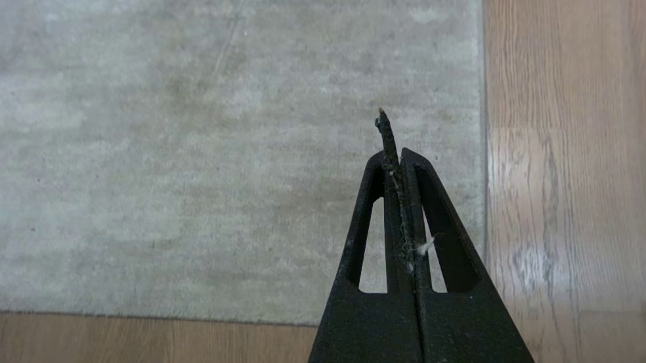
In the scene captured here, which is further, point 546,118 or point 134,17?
point 134,17

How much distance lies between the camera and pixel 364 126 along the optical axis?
72.0 centimetres

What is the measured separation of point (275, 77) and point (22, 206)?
18.64 inches

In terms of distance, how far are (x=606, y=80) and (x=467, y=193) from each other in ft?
1.080

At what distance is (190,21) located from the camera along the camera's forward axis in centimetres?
80.1

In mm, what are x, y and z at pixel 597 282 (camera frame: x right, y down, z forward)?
(431, 159, 630)

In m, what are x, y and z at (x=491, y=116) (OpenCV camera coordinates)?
(0.289, -0.111, 0.710)

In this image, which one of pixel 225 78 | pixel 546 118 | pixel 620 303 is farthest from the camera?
pixel 225 78

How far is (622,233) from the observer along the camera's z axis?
0.642 metres

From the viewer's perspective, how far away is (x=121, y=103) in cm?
77.7

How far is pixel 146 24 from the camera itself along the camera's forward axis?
0.808m

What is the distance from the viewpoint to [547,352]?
61.6 cm

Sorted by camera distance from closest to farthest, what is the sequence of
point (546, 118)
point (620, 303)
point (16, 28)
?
point (620, 303)
point (546, 118)
point (16, 28)

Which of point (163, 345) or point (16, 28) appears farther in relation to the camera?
point (16, 28)

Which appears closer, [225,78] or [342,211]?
[342,211]

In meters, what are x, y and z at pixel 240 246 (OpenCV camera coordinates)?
(-0.130, 0.104, 0.696)

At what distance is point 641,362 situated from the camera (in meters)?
0.596

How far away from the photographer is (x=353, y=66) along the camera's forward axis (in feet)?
2.452

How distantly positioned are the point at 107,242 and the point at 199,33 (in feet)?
1.300

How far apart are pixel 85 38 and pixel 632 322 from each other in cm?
104.5

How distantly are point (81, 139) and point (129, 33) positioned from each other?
0.687ft

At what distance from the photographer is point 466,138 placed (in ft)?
2.281

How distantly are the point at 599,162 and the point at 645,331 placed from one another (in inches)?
10.79
